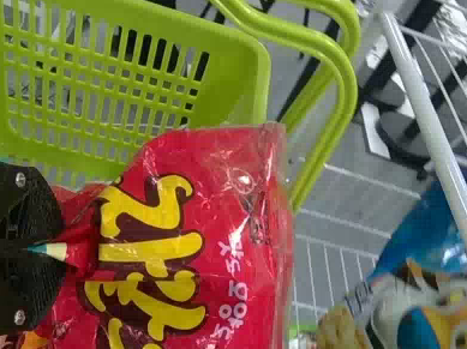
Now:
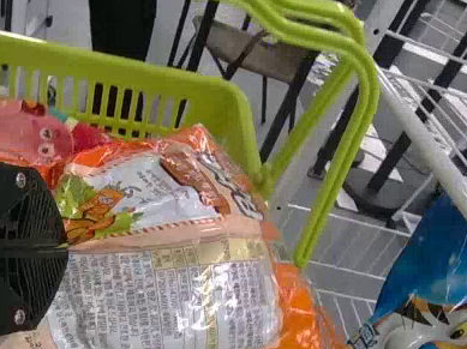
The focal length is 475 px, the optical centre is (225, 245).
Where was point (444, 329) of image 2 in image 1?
[433, 295]
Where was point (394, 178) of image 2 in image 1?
hidden
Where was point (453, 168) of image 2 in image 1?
[447, 151]
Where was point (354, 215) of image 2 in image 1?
[384, 163]
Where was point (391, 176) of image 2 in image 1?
hidden
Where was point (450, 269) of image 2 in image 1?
[448, 238]
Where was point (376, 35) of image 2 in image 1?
out of view
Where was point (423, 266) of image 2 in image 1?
[424, 233]
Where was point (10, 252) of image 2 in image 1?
on the gripper
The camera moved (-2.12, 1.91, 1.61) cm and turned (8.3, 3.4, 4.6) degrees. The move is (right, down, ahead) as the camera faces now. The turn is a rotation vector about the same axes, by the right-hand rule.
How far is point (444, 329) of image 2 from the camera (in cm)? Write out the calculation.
Match in image 1: (433, 295)
Lens distortion: small
Without the rotation = (433, 295) rotated by (-8.3, -3.4, -4.6) degrees = (411, 348)
Parallax in x = 411 − 444 = -33 px
Pixels from centre = 411 − 225 = 186 px
Depth = (focal length × move right − pixels from centre × move ahead) / parallax = (475 × (-2.12) − 186 × 1.61) / (-33) = (-1007 − 299.46) / (-33) = -1306.46 / (-33) = 39.6 cm
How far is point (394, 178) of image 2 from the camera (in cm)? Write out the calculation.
Match in image 1: hidden, so can't triangulate
Estimated depth ≈ 256.3 cm
